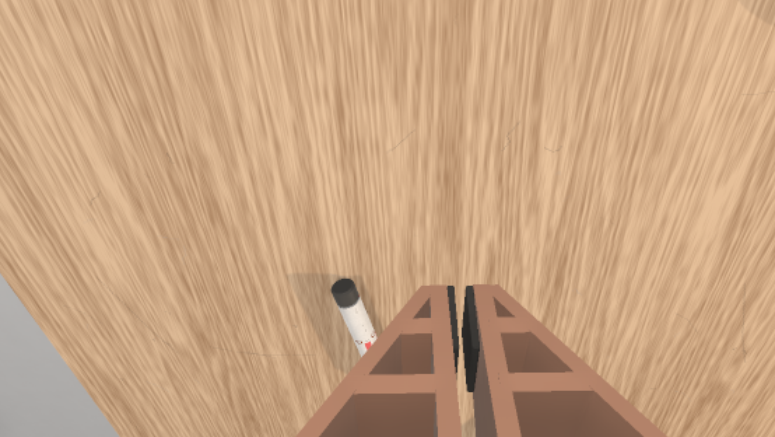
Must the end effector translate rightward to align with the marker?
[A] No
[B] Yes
A
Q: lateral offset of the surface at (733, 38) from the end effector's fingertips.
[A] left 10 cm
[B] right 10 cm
B
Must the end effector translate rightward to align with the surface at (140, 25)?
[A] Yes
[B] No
B
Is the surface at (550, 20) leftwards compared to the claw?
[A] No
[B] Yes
A
